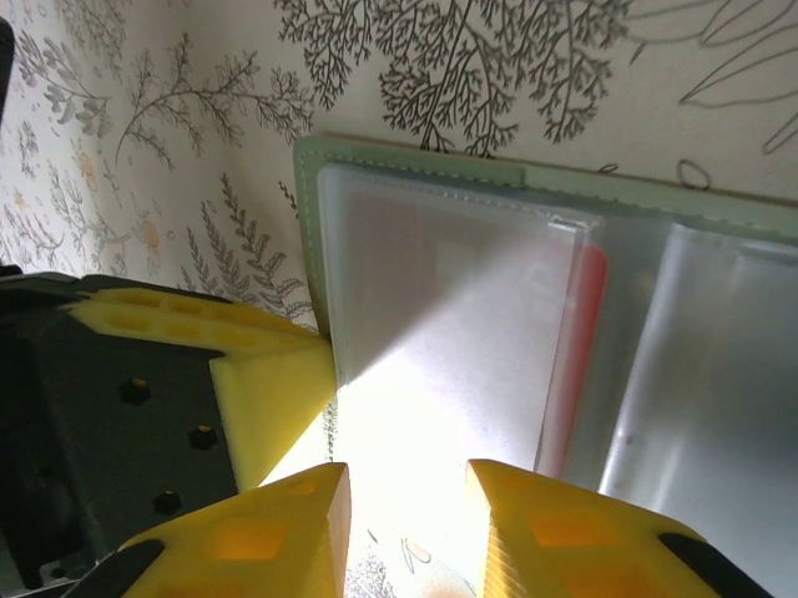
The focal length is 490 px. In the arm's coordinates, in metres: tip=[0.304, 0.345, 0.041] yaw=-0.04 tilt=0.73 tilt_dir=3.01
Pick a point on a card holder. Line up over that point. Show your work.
Card holder: pixel (412, 168)
Going straight down, the gripper lands at: (469, 432)
Offset right in the image ~ -0.018 m
Offset up in the image ~ 0.055 m
Image right, in the arm's axes = (cos(yaw), sin(yaw)) = (cos(-0.04), sin(-0.04)) = (0.999, -0.040)
Image up, in the arm's axes = (-sin(yaw), cos(yaw)) = (0.040, 0.999)
Move = offset right * image right + offset up * image up = -0.018 * (0.999, -0.040) + 0.055 * (0.040, 0.999) = (-0.016, 0.056) m
New position = tip + move = (0.304, 0.345) + (-0.016, 0.056) = (0.288, 0.401) m
Distance to move = sqrt((-0.016)**2 + 0.056**2) = 0.058 m
Already lined up (within 0.02 m)? 0.058 >= 0.02, so no
